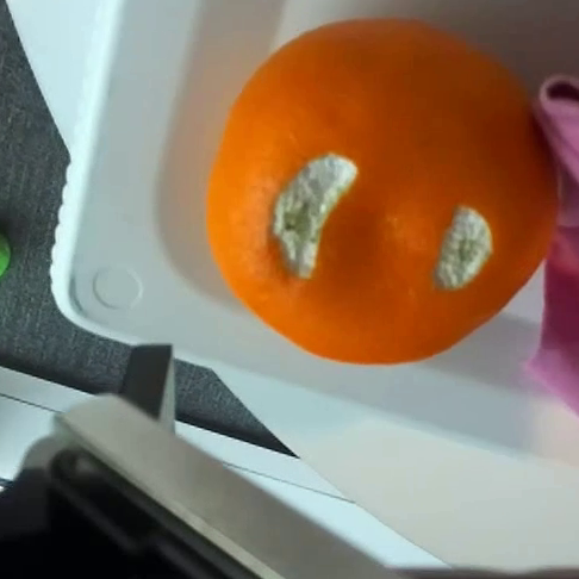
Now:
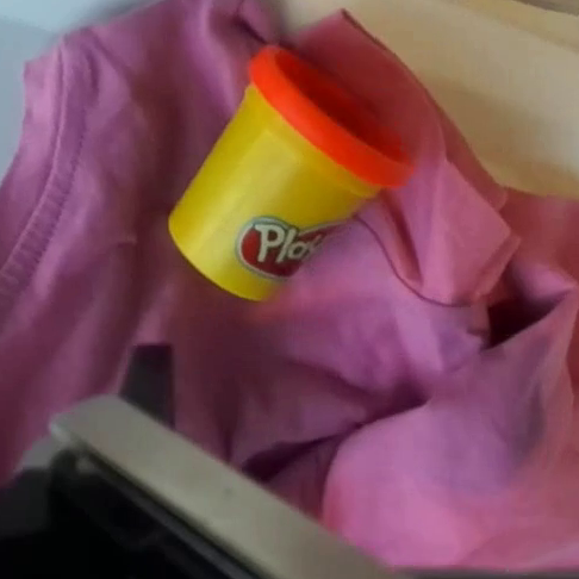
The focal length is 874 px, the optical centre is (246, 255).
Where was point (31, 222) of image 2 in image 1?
out of view
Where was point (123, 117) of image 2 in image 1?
out of view
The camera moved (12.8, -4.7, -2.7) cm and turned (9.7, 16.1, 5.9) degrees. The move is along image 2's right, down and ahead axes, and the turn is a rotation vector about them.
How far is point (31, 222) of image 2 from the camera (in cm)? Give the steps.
In image 1: out of view, so can't triangulate
Depth ≈ 23.6 cm
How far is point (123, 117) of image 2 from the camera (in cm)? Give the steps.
In image 1: out of view, so can't triangulate
Depth ≈ 24.1 cm
